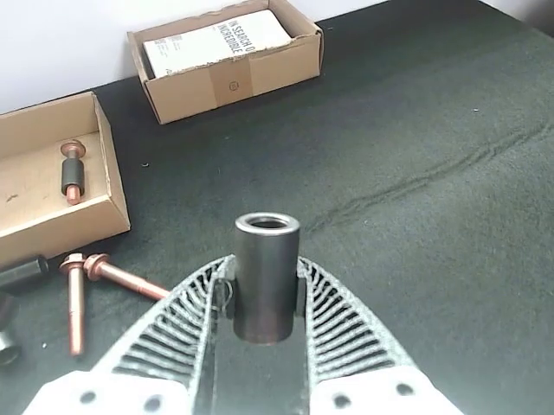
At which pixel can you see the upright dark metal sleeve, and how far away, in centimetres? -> (x=267, y=277), 12 cm
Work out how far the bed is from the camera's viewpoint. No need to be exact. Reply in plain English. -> This photo doesn't show any bed.
